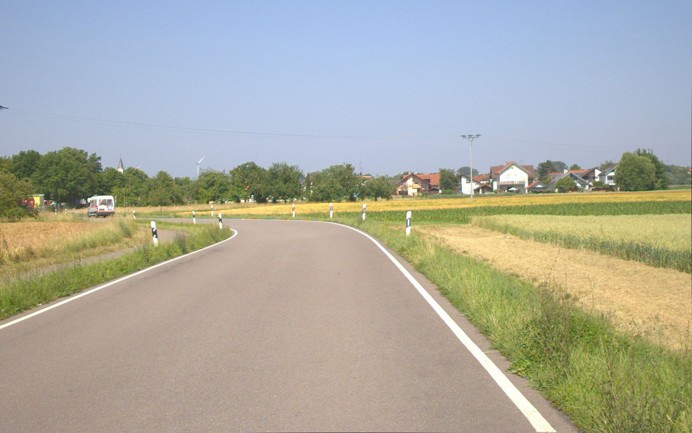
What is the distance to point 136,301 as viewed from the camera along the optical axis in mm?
18606

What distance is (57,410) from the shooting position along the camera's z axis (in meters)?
8.86

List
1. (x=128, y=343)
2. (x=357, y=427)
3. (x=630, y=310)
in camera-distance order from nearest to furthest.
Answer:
(x=357, y=427), (x=128, y=343), (x=630, y=310)

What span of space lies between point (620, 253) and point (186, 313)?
23780 millimetres

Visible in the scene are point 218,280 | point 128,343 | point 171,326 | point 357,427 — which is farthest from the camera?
point 218,280

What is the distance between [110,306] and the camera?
1814 cm

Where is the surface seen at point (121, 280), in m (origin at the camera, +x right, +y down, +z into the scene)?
(-4.35, 1.33, 24.17)

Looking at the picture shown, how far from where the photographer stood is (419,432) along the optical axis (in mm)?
7913

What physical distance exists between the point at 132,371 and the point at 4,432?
8.70 feet

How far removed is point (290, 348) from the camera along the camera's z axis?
12099 mm

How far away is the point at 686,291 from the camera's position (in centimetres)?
2476

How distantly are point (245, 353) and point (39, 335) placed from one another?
3.64 m

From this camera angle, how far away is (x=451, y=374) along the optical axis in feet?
34.5

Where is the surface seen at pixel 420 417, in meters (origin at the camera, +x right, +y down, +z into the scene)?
(0.52, 1.39, 8.44)

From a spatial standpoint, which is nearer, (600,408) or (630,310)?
(600,408)

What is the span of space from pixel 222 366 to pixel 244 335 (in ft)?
8.05

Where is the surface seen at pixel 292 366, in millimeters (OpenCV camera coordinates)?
(-450, 1355, 10897)

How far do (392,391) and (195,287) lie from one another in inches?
459

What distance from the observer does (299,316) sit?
1539 centimetres

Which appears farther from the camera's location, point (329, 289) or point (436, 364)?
point (329, 289)

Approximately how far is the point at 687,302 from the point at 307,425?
47.4ft

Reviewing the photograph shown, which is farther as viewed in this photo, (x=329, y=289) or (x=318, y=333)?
(x=329, y=289)

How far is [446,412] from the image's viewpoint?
28.3 ft
